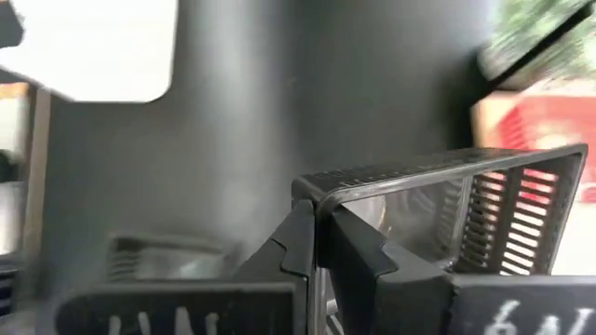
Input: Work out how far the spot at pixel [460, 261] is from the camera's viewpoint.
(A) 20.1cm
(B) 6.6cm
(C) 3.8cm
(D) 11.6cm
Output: (A) 20.1cm
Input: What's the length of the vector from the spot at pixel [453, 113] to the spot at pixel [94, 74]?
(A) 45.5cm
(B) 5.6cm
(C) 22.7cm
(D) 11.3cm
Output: (A) 45.5cm
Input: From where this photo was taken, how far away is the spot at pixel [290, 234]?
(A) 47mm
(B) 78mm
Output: (B) 78mm
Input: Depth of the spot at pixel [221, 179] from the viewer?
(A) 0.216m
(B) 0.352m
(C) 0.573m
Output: (B) 0.352m
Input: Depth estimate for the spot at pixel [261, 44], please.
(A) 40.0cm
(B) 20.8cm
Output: (A) 40.0cm
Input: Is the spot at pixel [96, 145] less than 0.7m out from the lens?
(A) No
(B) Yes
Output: (B) Yes
